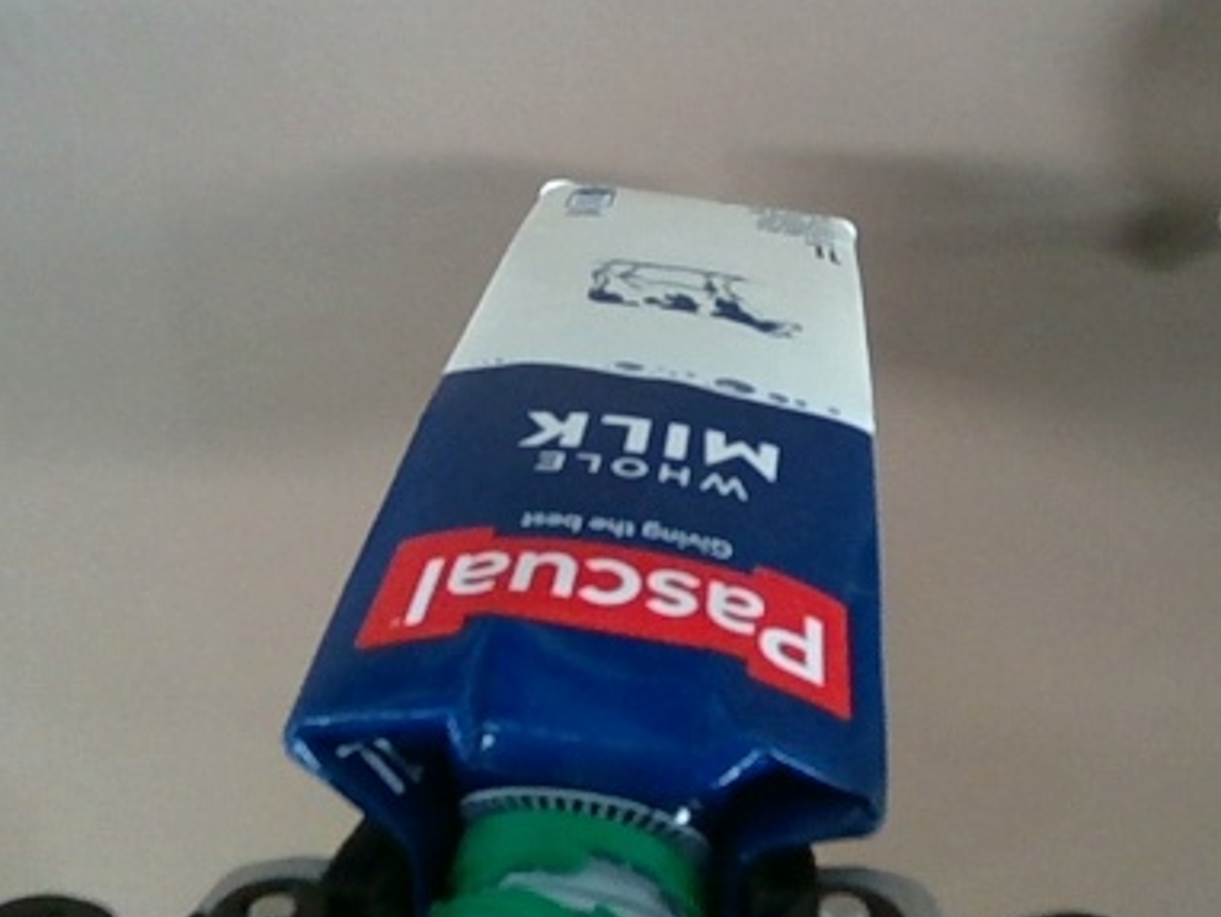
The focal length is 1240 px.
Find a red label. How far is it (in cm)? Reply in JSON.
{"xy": [771, 621], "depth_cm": 14.5}
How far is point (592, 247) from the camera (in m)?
0.237
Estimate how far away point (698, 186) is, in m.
0.419
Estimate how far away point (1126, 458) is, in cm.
44.4
